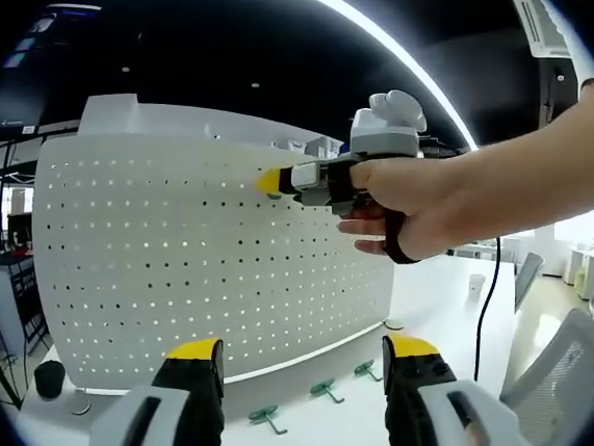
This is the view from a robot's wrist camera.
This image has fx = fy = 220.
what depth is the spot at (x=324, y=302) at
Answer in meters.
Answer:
0.383
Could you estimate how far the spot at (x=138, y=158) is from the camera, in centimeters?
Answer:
21.3
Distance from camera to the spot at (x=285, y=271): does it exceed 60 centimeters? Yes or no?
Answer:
no
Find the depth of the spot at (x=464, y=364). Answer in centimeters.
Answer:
26.2
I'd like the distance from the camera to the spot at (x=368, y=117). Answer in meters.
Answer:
0.191
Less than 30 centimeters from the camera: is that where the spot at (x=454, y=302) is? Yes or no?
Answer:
no
